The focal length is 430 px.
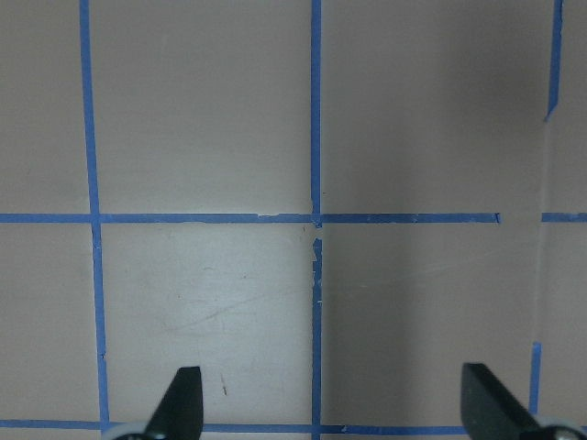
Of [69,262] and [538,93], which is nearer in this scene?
[538,93]

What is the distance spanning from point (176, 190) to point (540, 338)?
16.67 inches

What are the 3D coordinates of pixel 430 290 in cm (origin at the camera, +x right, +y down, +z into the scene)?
(14.5, 7.4, 45.7)

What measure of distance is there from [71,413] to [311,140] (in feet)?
1.342

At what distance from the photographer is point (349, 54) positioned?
0.432 meters

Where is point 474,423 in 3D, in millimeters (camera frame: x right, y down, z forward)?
(56, 64, 134)

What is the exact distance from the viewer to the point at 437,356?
0.465 m

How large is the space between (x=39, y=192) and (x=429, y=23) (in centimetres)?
44.3

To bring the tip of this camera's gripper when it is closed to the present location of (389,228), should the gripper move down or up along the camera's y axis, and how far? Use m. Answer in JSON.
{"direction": "up", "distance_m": 0.050}

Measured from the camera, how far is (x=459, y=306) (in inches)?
18.05

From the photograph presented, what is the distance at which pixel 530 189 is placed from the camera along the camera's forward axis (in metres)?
0.443

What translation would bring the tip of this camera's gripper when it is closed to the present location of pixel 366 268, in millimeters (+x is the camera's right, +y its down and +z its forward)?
(63, -8, 296)

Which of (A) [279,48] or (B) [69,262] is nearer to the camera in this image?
(A) [279,48]

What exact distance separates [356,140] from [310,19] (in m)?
0.130

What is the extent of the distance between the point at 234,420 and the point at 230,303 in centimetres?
13.5

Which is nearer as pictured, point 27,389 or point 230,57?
point 230,57

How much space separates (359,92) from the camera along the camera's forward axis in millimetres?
436

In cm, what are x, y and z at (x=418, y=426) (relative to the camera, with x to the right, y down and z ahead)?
(13.7, 22.9, 47.4)

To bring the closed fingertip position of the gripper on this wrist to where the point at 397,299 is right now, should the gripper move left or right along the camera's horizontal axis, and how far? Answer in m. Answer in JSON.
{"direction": "right", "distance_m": 0.097}

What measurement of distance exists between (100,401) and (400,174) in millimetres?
417

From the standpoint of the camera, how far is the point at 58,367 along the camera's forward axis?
476mm

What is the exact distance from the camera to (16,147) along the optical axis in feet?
1.476

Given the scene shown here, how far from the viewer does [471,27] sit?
16.81 inches

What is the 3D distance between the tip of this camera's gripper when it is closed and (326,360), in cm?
32.4

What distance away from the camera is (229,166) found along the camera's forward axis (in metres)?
0.448
